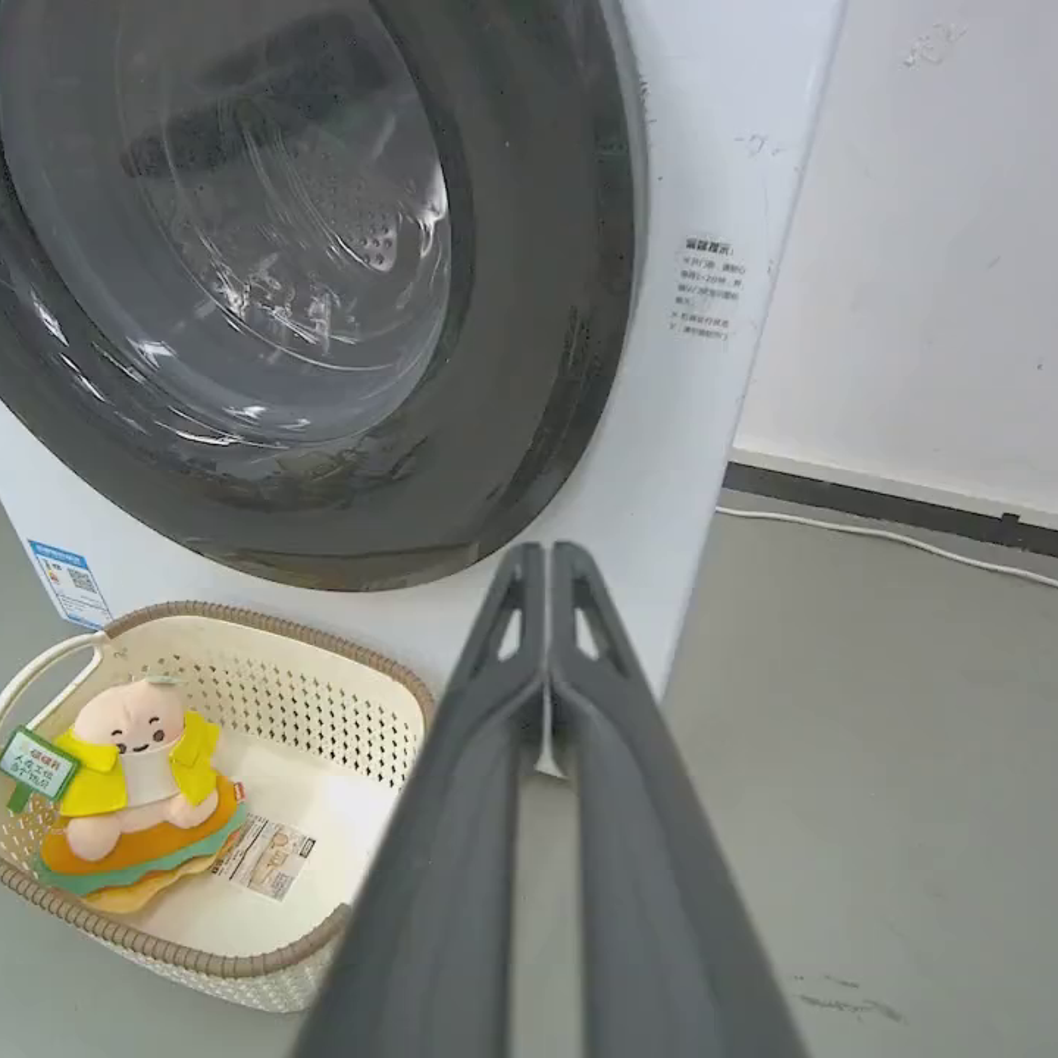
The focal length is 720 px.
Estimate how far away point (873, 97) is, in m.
0.702
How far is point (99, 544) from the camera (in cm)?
63.1
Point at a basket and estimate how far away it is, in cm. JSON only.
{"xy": [315, 703], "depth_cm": 61.9}
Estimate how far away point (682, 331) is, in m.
0.355
